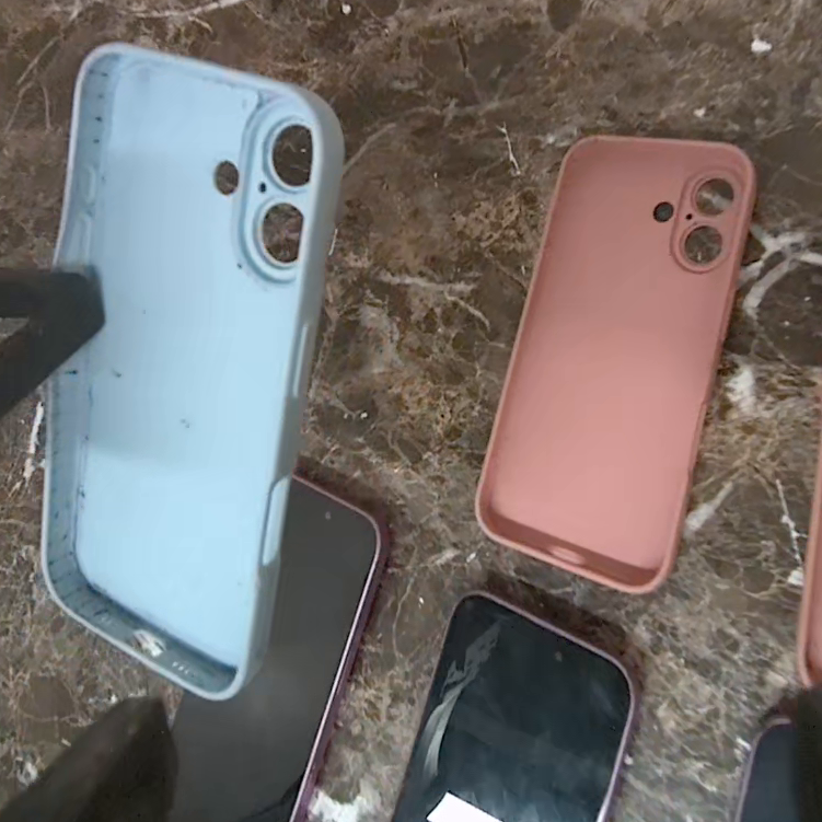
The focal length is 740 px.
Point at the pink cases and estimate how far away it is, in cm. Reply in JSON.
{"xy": [615, 355], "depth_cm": 26.9}
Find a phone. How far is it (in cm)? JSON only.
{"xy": [262, 754], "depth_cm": 29.4}
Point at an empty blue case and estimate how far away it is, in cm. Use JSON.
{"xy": [172, 366], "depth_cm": 19.2}
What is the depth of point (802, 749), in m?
0.088
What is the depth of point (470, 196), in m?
0.317
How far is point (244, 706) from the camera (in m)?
0.303
